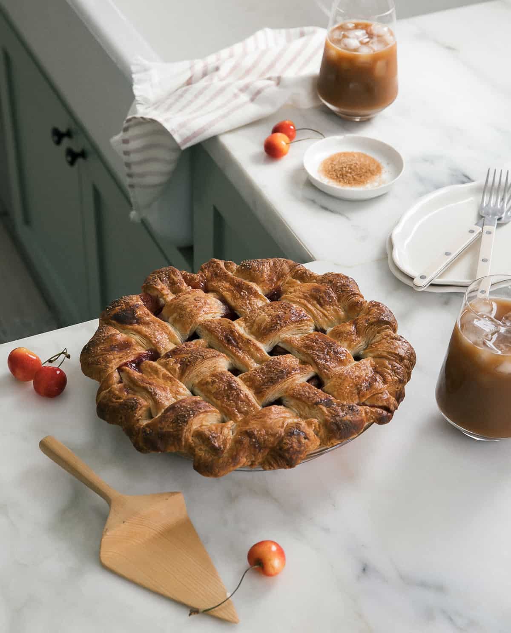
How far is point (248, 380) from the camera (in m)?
0.79
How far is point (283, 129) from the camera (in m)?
1.27
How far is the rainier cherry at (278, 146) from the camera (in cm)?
123.8
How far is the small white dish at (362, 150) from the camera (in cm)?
121.8
